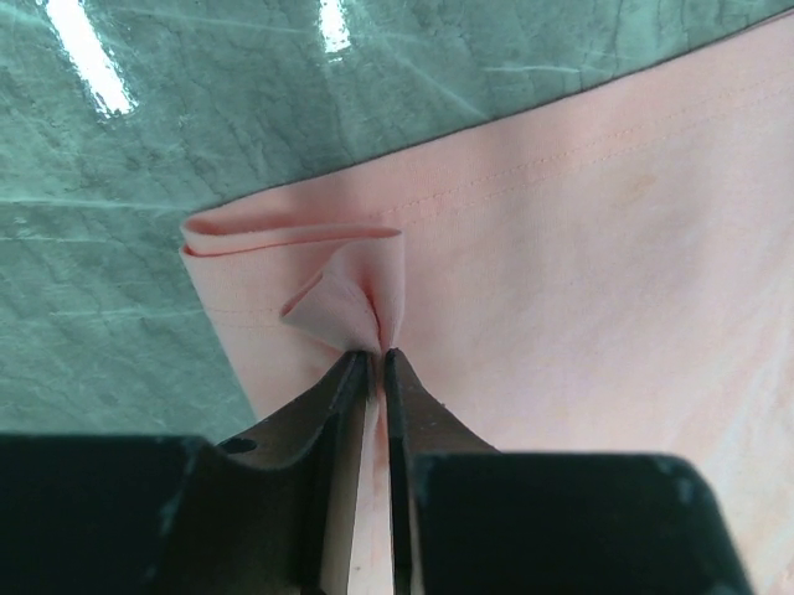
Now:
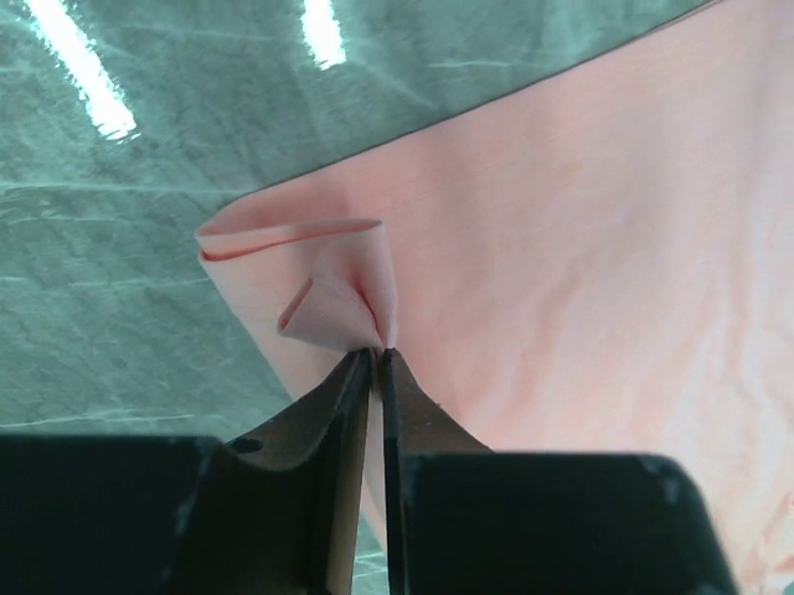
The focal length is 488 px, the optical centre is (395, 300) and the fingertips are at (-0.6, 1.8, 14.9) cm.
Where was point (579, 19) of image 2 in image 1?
[664, 18]
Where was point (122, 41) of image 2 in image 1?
[115, 29]
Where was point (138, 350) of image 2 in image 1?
[131, 385]
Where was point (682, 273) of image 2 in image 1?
[745, 303]
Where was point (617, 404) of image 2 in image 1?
[656, 439]
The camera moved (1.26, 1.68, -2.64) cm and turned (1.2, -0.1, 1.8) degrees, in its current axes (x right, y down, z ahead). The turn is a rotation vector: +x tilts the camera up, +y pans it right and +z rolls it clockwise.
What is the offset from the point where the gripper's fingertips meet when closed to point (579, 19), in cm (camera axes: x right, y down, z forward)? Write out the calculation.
In image 1: (664, 18)
Lens distortion: small
With the camera's turn undone = (664, 18) rotated by (-1.2, 0.1, -1.8) degrees = (653, 23)
Disparity in x = 653 − 579 = 74 px
Pixels from centre = 653 − 395 = 258 px
Depth = (focal length × move right − pixels from centre × move ahead) ÷ disparity = (488 × 1.26 − 258 × (-2.64)) ÷ 74 = (614.88 − (-681.12)) ÷ 74 = 1296 ÷ 74 = 17.5 cm
Right of the camera ≈ 6.8 cm
Down from the camera ≈ -10.2 cm
Offset = (right, down, depth) − fingertips = (6.8, -10.2, 17.5) − (-0.6, 1.8, 14.9) = (7.4, -12.0, 2.6) cm
Between the fingers? no
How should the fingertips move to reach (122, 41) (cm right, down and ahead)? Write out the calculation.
In image 1: (115, 29)
Lens distortion: small, but there's too little parallax to triangulate reliably
Depth ≈ 14.6 cm
Right of the camera ≈ -8.3 cm
Down from the camera ≈ -7.9 cm
Offset = (right, down, depth) − fingertips = (-8.3, -7.9, 14.6) − (-0.6, 1.8, 14.9) = (-7.7, -9.7, -0.3) cm
Between the fingers? no
